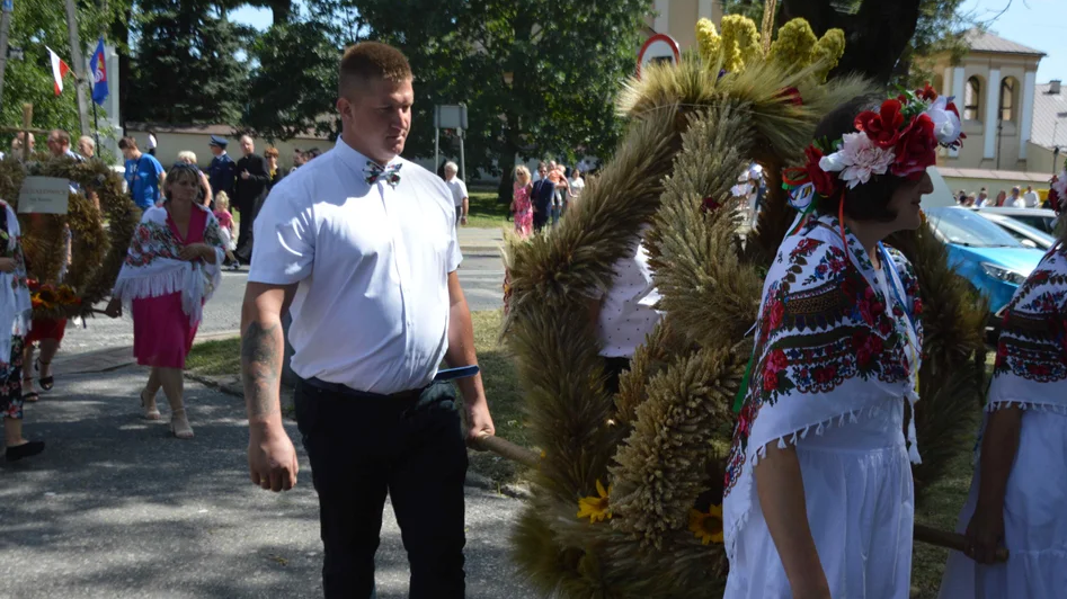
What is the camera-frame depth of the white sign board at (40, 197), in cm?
712.5
